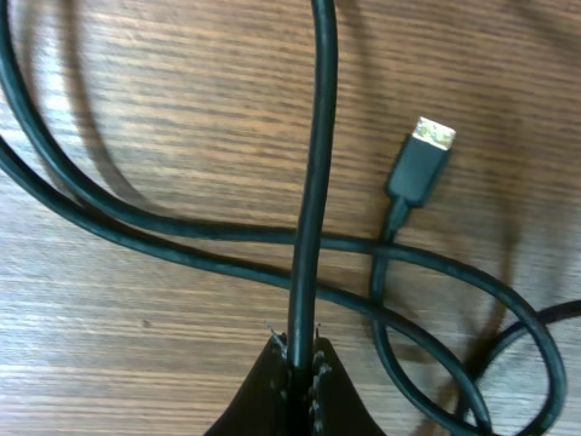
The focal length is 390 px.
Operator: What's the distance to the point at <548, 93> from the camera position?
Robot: Roughly 13.4 cm.
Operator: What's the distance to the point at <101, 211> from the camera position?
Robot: Roughly 13.0 cm.
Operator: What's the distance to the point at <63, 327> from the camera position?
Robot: Roughly 13.9 cm.
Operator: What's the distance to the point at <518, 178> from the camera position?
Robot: Roughly 14.0 cm.
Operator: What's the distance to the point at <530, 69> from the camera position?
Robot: Roughly 13.2 cm.
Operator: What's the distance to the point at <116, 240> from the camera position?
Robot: Roughly 13.0 cm.
